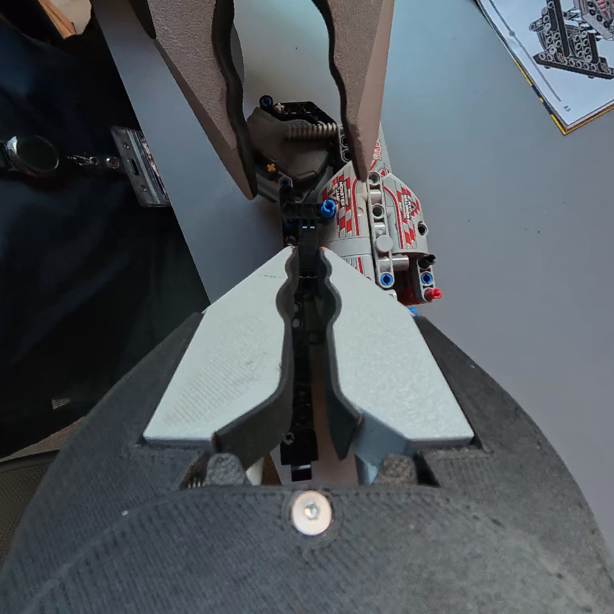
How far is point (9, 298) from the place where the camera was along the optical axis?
0.690 ft

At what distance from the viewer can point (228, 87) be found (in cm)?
11.6

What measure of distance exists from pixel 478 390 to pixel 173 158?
0.771 ft

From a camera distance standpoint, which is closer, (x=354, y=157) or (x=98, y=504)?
(x=98, y=504)

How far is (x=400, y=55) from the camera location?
0.205m

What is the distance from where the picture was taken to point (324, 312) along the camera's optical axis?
11.4 cm

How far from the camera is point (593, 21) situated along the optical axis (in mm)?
190

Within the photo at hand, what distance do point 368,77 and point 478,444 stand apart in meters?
0.115

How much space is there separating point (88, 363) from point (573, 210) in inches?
15.25

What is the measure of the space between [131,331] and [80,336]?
0.142 feet

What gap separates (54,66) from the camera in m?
0.235

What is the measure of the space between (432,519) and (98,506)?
5.2 centimetres

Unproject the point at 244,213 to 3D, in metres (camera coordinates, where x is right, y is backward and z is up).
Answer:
(-0.042, -0.221, 0.064)

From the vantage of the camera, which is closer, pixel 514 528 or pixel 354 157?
pixel 514 528

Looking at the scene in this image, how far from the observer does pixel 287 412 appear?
0.265ft

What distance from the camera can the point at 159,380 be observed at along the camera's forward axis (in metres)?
0.077

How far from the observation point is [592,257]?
19.5cm

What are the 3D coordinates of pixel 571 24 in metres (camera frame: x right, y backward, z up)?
(0.162, -0.191, 0.174)

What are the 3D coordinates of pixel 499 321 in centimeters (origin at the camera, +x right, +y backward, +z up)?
(11.7, -20.3, -0.8)

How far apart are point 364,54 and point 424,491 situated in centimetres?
12.5
